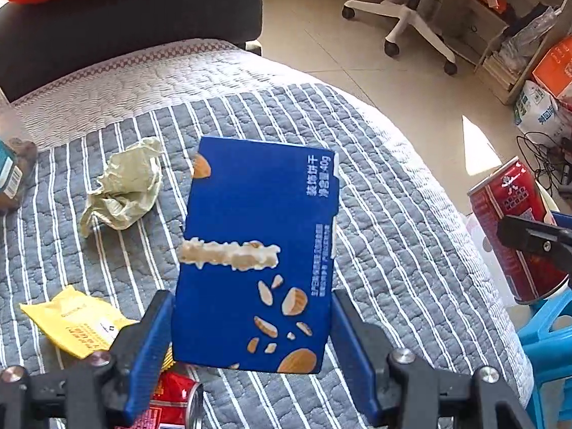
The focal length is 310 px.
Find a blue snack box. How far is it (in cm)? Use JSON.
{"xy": [258, 254], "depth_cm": 11.3}
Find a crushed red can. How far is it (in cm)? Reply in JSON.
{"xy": [161, 413], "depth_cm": 17.2}
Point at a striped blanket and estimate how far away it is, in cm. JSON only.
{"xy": [390, 214], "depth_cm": 30.6}
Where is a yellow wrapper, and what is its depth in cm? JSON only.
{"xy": [76, 322], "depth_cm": 20.6}
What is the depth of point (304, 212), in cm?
11.6
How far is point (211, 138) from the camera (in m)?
0.122
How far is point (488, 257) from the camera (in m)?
0.306
